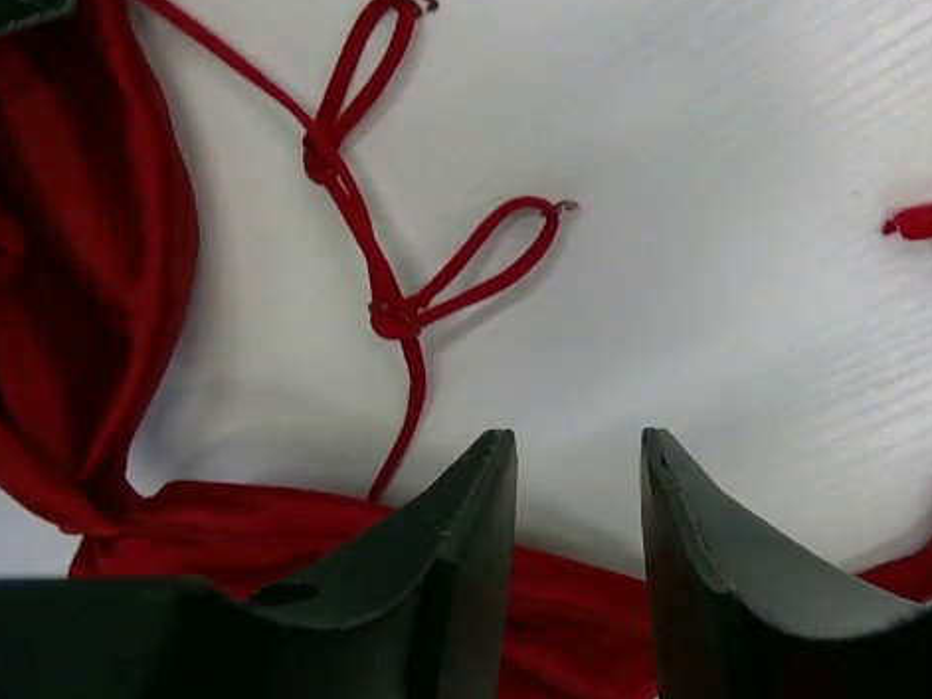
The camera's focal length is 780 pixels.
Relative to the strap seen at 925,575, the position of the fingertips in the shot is higher.
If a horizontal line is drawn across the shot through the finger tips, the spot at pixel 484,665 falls below it.
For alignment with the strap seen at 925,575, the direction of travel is right.
